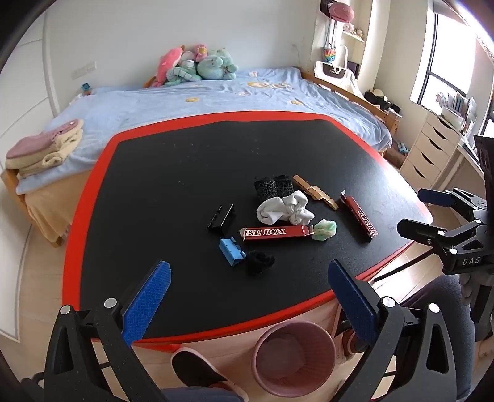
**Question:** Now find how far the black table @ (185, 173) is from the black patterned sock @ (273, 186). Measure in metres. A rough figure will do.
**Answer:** 0.16

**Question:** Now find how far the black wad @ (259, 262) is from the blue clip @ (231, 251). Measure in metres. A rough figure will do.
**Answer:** 0.04

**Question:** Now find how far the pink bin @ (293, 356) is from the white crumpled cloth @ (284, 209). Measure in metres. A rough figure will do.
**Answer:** 0.54

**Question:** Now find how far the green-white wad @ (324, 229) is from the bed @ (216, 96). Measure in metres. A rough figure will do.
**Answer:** 0.88

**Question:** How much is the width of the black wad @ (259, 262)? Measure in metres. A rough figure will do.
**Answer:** 0.03

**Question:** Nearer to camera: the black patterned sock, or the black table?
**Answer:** black patterned sock

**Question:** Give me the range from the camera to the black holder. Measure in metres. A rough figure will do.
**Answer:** 0.26

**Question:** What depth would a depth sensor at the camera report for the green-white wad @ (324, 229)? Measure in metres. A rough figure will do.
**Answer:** 0.24

